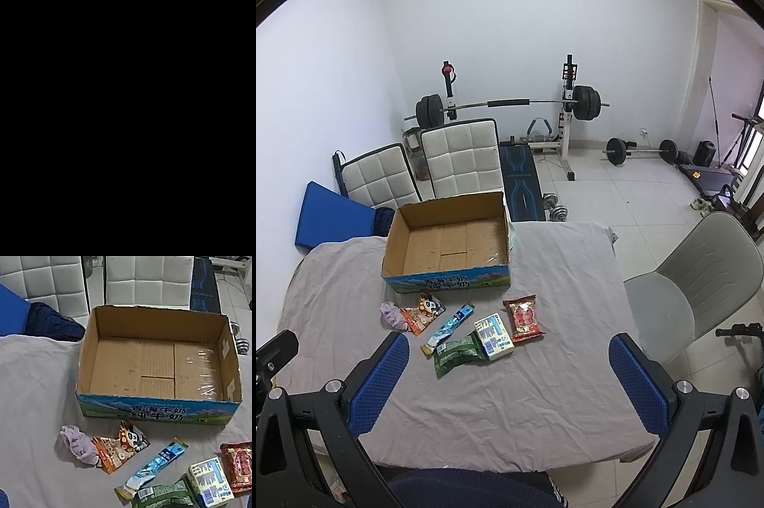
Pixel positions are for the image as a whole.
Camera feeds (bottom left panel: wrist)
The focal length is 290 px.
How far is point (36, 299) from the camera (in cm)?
119.0
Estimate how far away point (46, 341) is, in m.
0.781
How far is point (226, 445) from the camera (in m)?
0.600
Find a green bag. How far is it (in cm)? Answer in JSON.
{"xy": [161, 503], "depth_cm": 52.1}
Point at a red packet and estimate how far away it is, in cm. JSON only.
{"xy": [241, 466], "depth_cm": 56.7}
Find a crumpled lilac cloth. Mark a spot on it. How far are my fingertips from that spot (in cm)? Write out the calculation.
Where the fingertips would meet: at (127, 477), depth ≈ 13.1 cm
Crumpled lilac cloth: at (75, 443), depth ≈ 58.4 cm
Ahead = object depth − fingertip depth = 58.4 − 13.1 = 45.3 cm
Right of the fingertips ≈ -10.8 cm
Down from the fingertips ≈ 4.9 cm
Total distance = √(ahead² + right² + down²) = √(45.3² + (-10.8)² + 4.9²) = 46.8 cm
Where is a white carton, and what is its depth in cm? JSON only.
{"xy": [211, 483], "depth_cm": 53.3}
